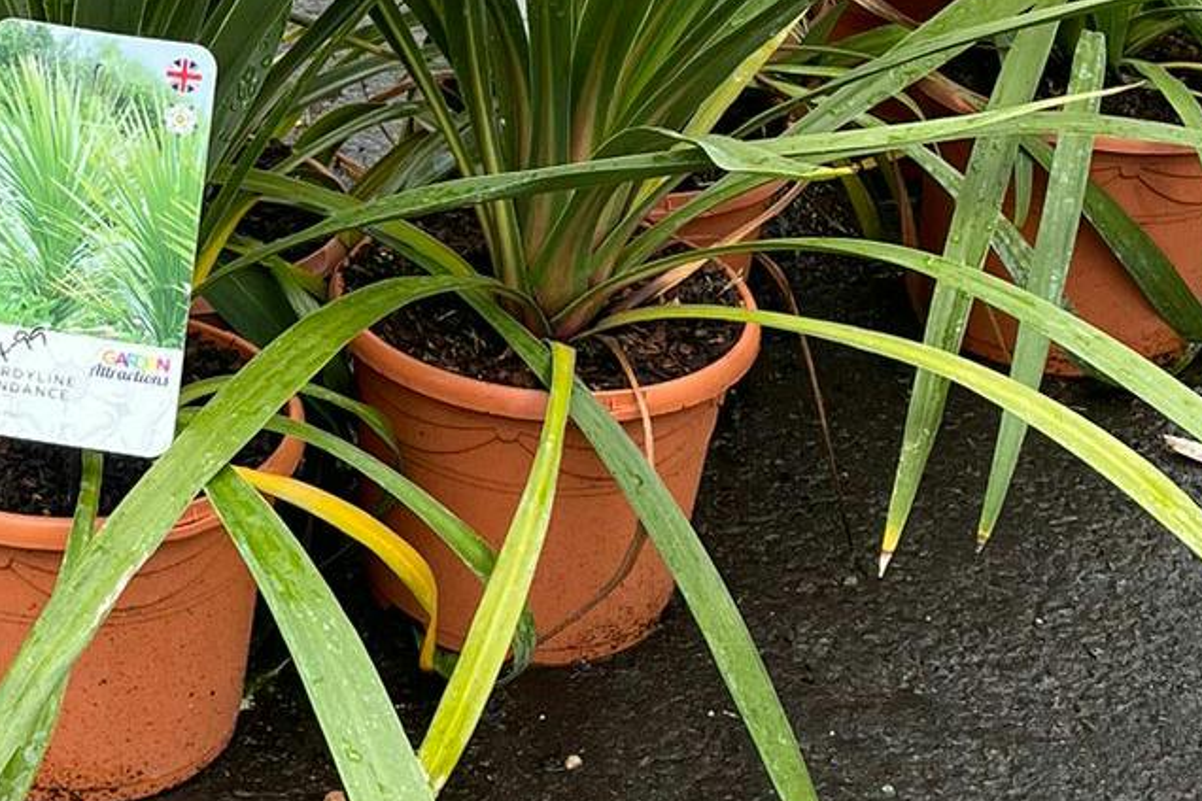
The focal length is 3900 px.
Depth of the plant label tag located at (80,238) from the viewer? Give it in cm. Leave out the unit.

152.3

